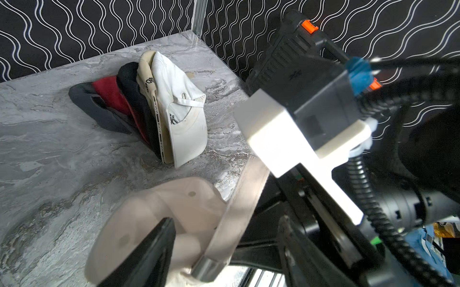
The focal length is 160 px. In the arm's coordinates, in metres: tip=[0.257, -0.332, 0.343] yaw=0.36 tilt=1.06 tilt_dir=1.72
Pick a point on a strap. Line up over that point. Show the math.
Strap: pixel (184, 102)
Spot straight below the gripper: (176, 237)
Error right in the image ~ -0.033 m (measured in the arm's xy plane; from this camera angle, the point appears right of the landing spot)
Error up in the image ~ 0.297 m
Image right, in the arm's axes = (cos(yaw), sin(yaw)) = (cos(0.36), sin(0.36)) = (0.936, 0.352)
Image up, in the arm's axes = (-sin(yaw), cos(yaw)) = (-0.352, 0.936)
Move = error right * image right + error up * image up = -0.033 * (0.936, 0.352) + 0.297 * (-0.352, 0.936) = (-0.135, 0.266) m
Target = tip + move = (0.257, -0.332) + (-0.135, 0.266) = (0.122, -0.066) m
Distance to move = sqrt((-0.135)**2 + 0.266**2) = 0.298 m
Already lined up (within 0.02 m)? 0.298 >= 0.02, so no
